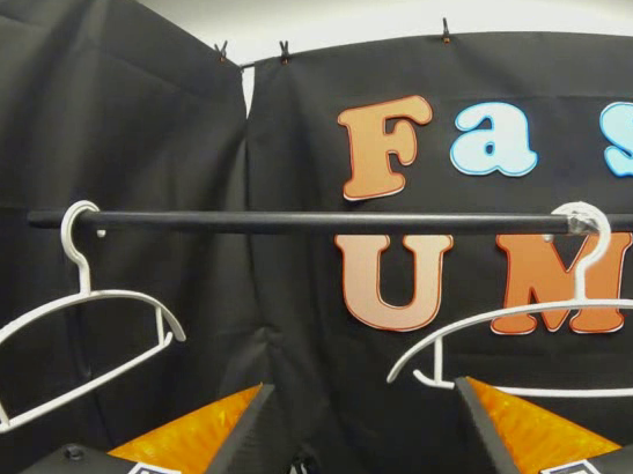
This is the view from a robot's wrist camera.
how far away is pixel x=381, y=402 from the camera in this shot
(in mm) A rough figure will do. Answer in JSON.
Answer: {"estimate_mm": 1026}
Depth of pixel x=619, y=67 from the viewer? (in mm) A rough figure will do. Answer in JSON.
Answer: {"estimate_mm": 729}
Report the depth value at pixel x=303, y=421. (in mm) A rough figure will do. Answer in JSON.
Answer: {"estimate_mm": 1141}
